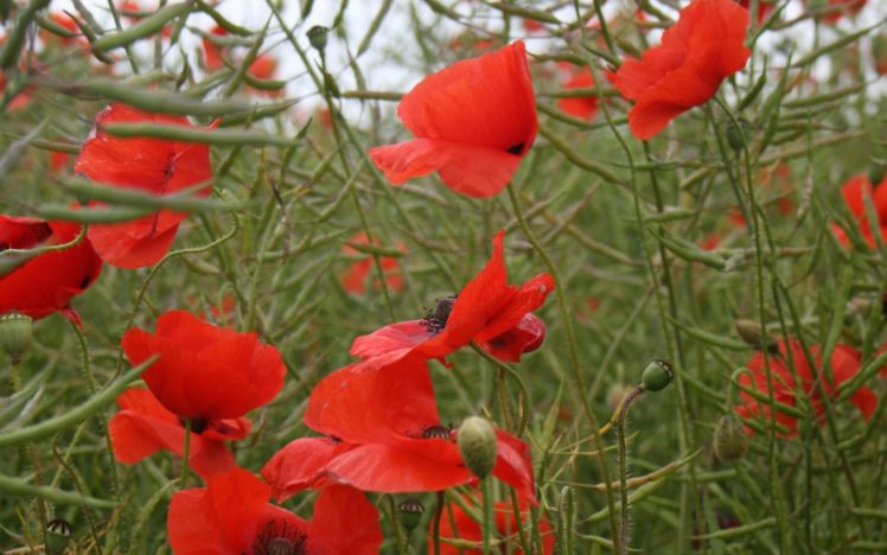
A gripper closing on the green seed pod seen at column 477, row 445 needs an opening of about 0.010 meters.
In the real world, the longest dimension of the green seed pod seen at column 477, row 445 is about 0.017 meters.
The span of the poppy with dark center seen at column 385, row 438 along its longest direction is 0.076 meters.
